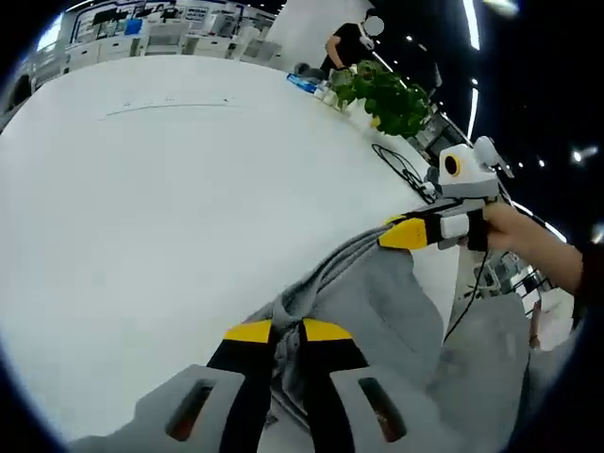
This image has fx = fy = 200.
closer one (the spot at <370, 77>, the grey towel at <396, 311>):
grey towel at <396, 311>
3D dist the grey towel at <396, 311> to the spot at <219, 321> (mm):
152
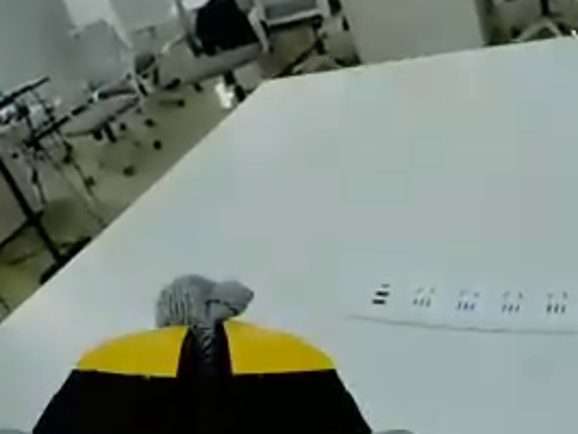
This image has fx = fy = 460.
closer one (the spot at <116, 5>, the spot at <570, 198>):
spot at <570, 198>
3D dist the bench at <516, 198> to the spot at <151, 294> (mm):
443
